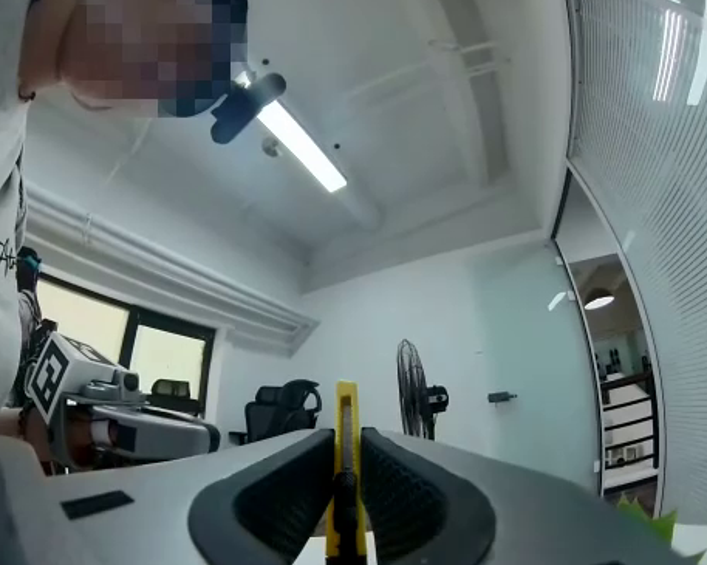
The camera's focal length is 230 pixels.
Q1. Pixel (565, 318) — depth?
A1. 157 centimeters

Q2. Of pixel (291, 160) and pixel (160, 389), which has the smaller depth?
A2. pixel (160, 389)

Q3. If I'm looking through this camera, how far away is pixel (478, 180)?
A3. 255 centimeters

